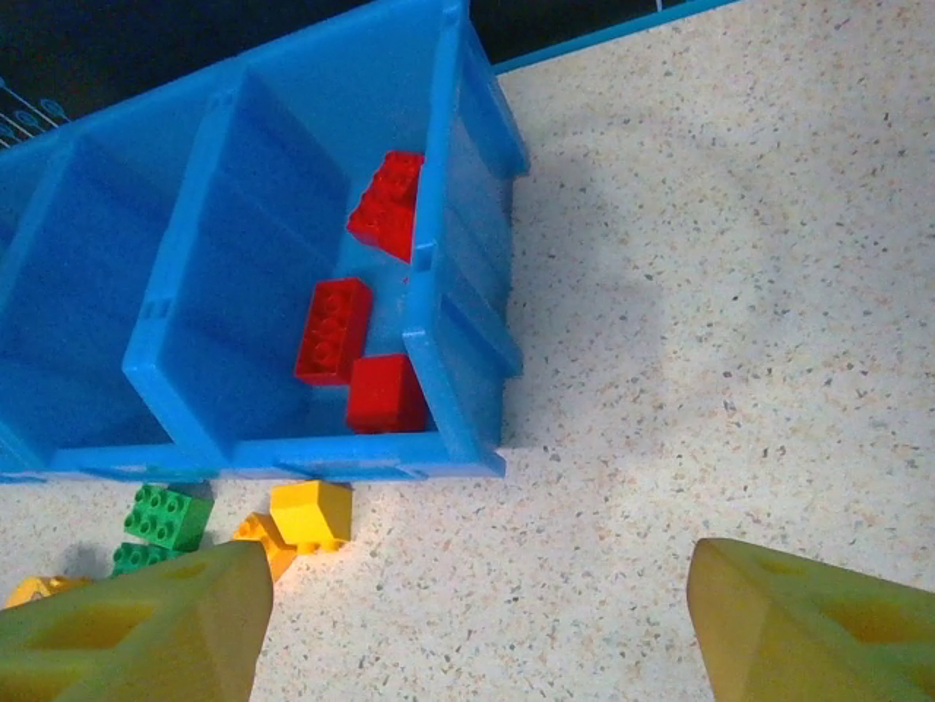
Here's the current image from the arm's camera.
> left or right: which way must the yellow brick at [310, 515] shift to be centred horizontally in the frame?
right
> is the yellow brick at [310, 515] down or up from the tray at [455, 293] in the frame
down
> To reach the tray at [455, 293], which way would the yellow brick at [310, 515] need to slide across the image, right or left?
right
